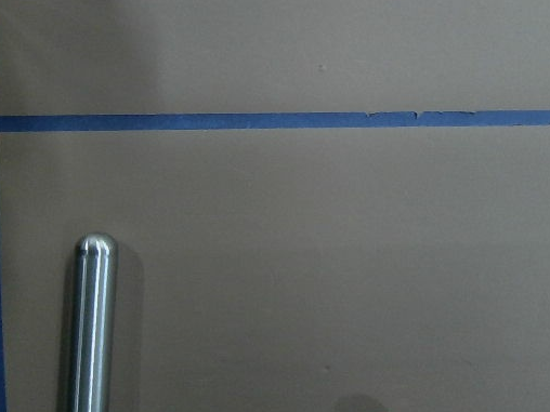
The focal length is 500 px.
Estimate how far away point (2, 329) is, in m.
0.310
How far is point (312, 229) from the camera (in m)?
0.319
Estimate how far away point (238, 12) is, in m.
0.313
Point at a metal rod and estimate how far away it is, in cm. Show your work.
Pixel: (96, 250)
Opposite edges: (71, 327), (111, 329)
Size in pixels = √((111 - 71)² + (329 - 327)²) = 40 px
True size ≈ 2.3 cm
Distance = focal length · true size / size in pixels = 500 · 2.3 / 40 = 28.8 cm
